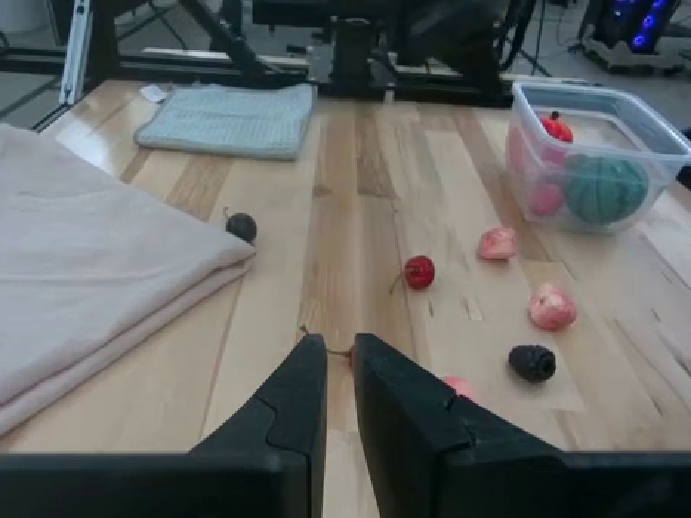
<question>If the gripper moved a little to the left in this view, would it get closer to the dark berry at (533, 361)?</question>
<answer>no</answer>
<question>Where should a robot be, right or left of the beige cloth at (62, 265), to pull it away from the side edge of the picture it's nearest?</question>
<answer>right</answer>
